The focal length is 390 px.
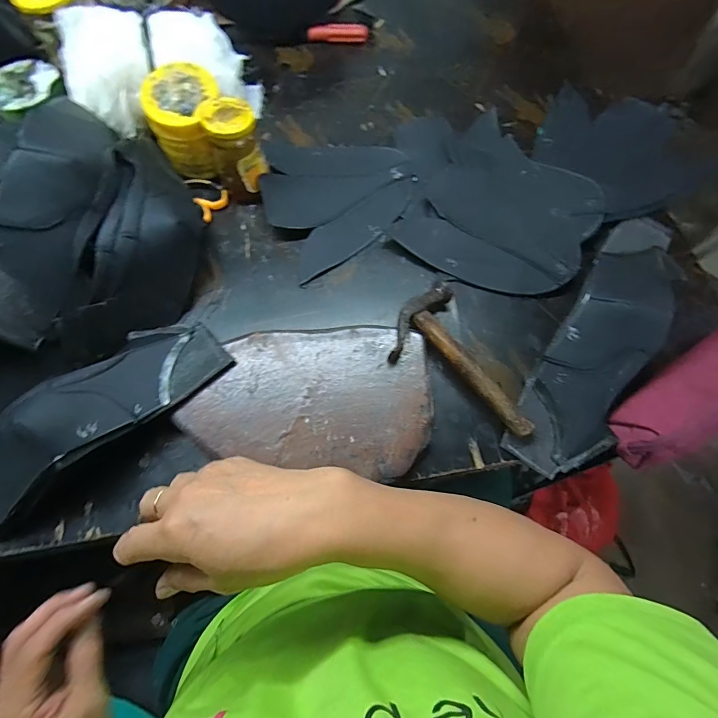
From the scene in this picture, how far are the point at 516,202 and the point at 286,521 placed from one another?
0.468 m

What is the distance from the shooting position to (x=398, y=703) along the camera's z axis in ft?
0.675

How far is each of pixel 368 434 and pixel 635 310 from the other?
0.960ft

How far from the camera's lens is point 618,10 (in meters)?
1.444

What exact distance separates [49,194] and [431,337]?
0.402 metres

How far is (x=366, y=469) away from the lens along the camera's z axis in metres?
0.379

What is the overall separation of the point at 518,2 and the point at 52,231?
2.664ft

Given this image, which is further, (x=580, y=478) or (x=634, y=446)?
(x=580, y=478)

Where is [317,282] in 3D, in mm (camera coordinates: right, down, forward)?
(-52, -94, 485)

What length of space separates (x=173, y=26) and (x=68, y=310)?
1.242 ft

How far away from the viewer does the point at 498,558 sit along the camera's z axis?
248 millimetres

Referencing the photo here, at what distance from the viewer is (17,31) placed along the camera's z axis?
0.535 m

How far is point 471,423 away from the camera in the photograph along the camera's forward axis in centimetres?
41.7

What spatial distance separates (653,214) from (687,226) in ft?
3.938

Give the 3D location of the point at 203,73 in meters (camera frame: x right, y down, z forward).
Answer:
(-0.189, -0.343, 0.475)

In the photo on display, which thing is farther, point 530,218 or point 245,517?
point 530,218

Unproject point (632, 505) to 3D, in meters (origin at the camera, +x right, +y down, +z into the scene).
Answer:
(0.785, 0.424, 1.131)

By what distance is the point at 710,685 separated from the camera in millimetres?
177

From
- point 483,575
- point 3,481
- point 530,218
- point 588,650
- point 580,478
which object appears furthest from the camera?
point 580,478

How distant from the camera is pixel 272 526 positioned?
21.0cm

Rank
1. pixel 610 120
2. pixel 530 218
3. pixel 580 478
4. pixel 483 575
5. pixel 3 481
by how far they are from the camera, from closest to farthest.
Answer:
pixel 483 575, pixel 3 481, pixel 530 218, pixel 610 120, pixel 580 478

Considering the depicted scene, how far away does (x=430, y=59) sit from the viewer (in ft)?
2.086
